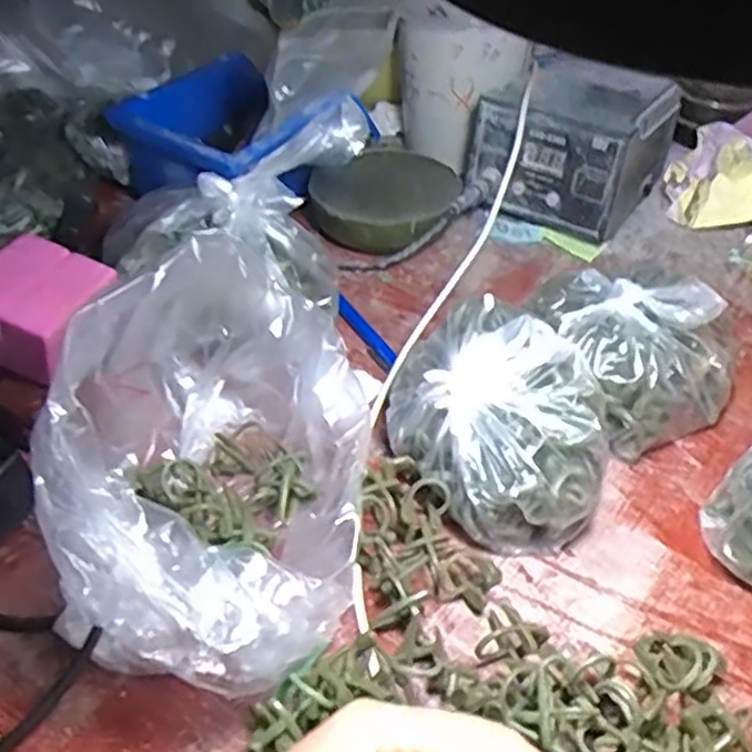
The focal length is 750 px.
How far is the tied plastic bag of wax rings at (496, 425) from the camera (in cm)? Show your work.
Edge pixels: (418, 345), (592, 519)
True size ≈ 12.5 cm
Size in the image = √((592 - 418)² + (519 - 345)²) = 246 px
Depth = focal length · true size / size in the image = 750 · 12.5 / 246 = 38.1 cm
